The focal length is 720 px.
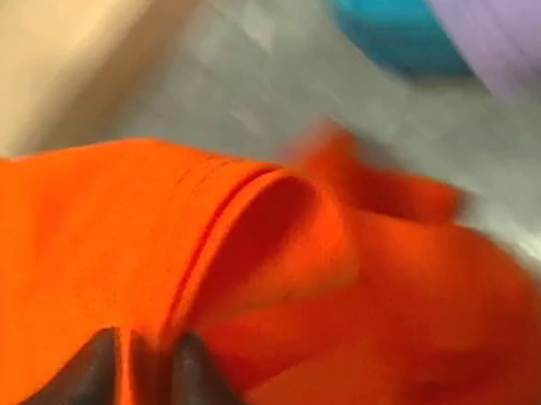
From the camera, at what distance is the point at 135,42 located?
0.480 meters

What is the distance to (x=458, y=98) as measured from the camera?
15.29 inches

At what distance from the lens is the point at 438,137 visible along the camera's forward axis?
1.280ft

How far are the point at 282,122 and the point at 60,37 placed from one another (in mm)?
256

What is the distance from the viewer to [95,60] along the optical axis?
1.574 feet

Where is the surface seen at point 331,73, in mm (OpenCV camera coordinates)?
(34, -75, 437)

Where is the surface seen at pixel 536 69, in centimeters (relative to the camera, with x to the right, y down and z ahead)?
(10.6, -5.3, 30.9)

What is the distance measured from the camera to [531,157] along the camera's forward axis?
14.22 inches

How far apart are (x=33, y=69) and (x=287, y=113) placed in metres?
0.284

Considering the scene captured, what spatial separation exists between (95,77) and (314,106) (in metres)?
0.156

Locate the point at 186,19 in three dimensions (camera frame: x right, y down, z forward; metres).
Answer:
(-0.057, -0.122, 0.483)

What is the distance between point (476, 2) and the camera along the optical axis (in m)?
0.310

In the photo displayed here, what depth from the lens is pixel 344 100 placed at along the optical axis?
0.429 meters

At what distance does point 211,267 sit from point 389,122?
0.273 meters

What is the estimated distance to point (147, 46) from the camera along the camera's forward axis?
48.6 centimetres

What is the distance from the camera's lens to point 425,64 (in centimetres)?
36.3
